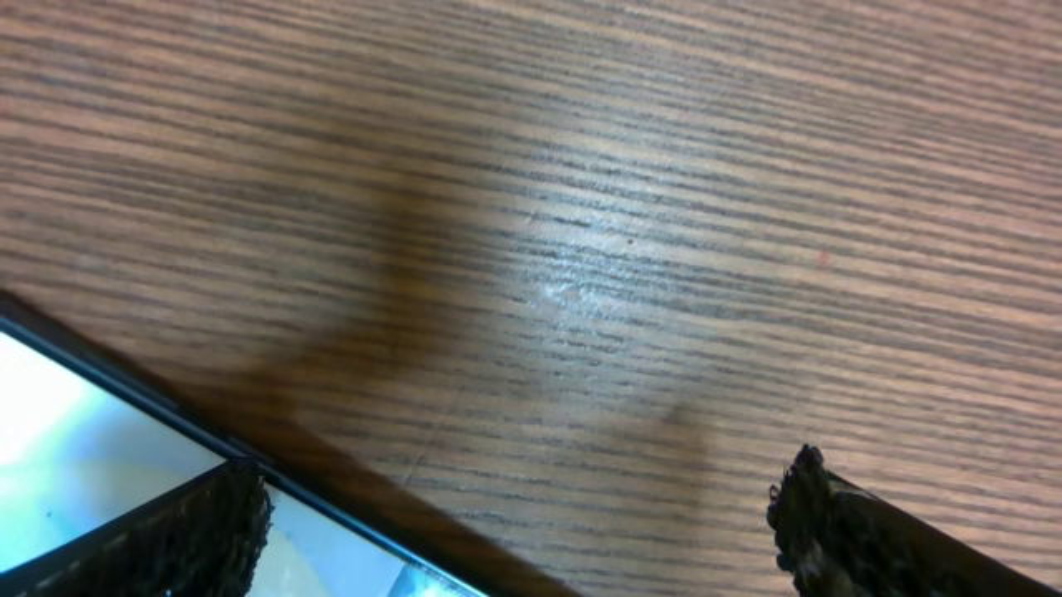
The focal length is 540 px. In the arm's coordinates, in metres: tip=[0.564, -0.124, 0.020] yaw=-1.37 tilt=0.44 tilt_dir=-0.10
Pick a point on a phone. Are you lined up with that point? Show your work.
Phone: pixel (105, 445)
Spot straight below the gripper: (513, 448)
Error right in the picture ≈ -0.081 m
Error up in the picture ≈ 0.004 m
Picture right, in the arm's axes = (cos(yaw), sin(yaw)) = (cos(-1.37), sin(-1.37)) = (0.199, -0.980)
Picture up, in the arm's axes = (-sin(yaw), cos(yaw)) = (0.980, 0.199)
Move = error right × picture right + error up × picture up = -0.081 × (0.199, -0.980) + 0.004 × (0.980, 0.199) = (-0.012, 0.080) m
Goal = tip + move = (0.564, -0.124) + (-0.012, 0.080) = (0.552, -0.044) m
Distance to move = √((-0.012)² + 0.080²) = 0.081 m
Lined up (within 0.02 m)? 0.081 ≥ 0.02, so no
